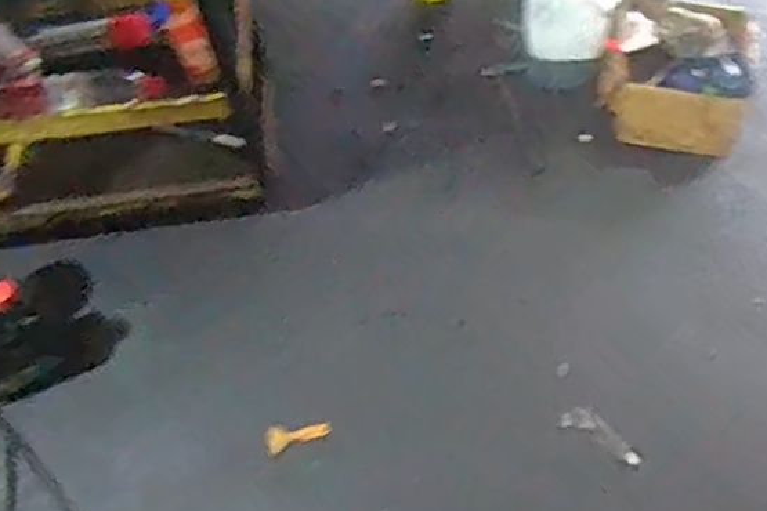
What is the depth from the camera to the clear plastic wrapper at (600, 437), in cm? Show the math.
Edges: (562, 413), (643, 460)
Actual span parallel to the image plane ≈ 17.9 cm
Span in pixels = √((643 - 562)² + (460 - 413)²) = 94 px
Focal length ≈ 800 px
Depth = focal length · actual span / span in pixels = 800 · 17.9 / 94 = 152.3 cm
